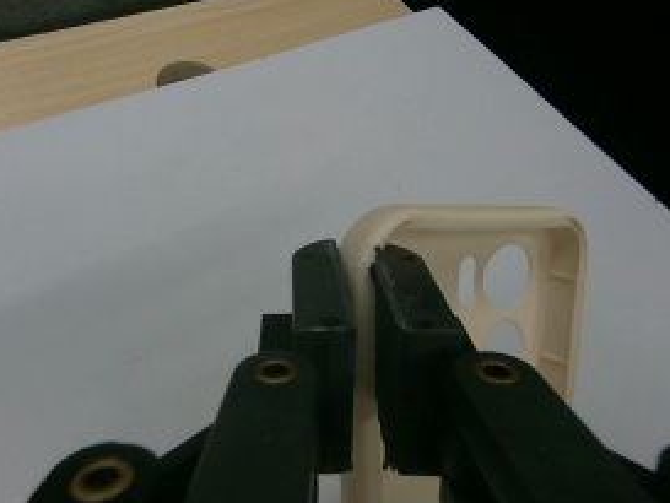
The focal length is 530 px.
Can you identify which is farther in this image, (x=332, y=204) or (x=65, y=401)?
(x=332, y=204)

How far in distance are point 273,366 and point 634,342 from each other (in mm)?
324

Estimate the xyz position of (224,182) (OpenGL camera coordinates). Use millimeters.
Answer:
(-65, 41, -312)

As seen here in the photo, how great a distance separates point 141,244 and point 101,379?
7.4 centimetres

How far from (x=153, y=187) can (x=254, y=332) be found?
0.10 metres

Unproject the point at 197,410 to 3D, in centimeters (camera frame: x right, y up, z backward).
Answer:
(-6.2, -7.2, -23.8)

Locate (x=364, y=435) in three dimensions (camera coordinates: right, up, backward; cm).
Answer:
(0.6, -3.7, -10.7)

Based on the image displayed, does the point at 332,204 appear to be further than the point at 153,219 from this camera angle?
Yes

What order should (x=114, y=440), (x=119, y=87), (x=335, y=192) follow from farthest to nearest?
(x=119, y=87) > (x=335, y=192) > (x=114, y=440)

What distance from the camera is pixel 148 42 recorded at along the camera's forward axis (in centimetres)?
38.9

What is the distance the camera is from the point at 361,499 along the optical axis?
0.362 ft

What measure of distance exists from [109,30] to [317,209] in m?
0.22

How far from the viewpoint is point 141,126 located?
31.7 centimetres

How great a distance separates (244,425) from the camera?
6.1 cm

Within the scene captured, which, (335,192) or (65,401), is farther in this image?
(335,192)

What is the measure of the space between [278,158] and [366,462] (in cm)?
25.1

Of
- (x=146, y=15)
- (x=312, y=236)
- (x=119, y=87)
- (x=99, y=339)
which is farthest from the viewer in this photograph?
(x=146, y=15)

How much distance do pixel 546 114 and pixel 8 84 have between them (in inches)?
15.61

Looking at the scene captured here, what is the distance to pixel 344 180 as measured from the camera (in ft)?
1.11

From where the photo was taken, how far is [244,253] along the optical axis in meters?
0.29

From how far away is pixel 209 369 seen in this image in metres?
0.25

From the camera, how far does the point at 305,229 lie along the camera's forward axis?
1.017ft

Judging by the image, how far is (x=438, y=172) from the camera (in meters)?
0.37
